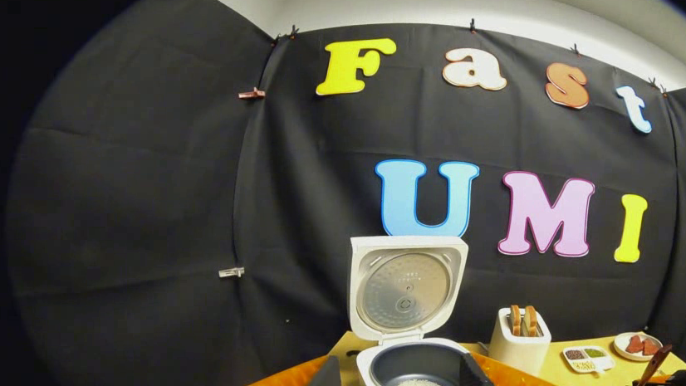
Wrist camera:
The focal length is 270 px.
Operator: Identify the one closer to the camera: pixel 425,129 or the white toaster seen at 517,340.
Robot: white toaster seen at 517,340
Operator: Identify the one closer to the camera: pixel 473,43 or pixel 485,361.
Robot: pixel 485,361
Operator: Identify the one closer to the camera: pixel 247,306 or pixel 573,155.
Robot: pixel 573,155
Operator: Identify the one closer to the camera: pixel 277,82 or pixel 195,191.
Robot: pixel 195,191
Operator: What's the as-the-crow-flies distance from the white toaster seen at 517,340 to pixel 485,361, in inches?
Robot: 19.7
